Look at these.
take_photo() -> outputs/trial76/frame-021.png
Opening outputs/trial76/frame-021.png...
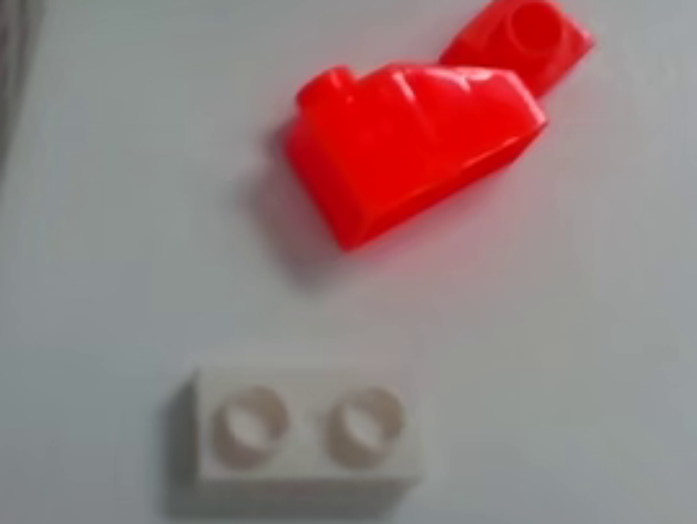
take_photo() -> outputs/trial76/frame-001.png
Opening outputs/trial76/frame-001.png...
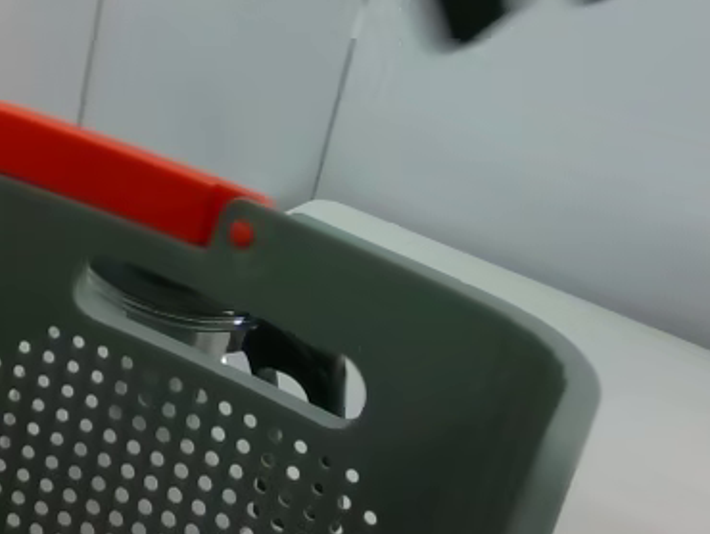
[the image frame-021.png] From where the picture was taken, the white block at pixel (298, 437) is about 8 inches away.
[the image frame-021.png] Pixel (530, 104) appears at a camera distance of 9 inches.
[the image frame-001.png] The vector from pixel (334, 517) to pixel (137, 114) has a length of 14 inches.
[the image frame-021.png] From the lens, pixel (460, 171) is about 9 inches away.
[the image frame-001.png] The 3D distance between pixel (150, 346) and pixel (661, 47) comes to 23 inches.
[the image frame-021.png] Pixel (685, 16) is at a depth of 10 inches.
